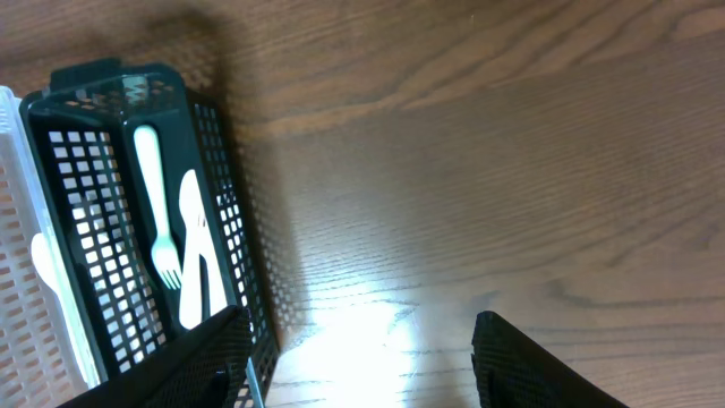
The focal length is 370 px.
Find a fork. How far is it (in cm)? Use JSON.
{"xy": [164, 254], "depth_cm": 34.6}
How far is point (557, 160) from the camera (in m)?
0.317
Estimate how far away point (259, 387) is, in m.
0.297
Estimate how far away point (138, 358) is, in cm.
32.5
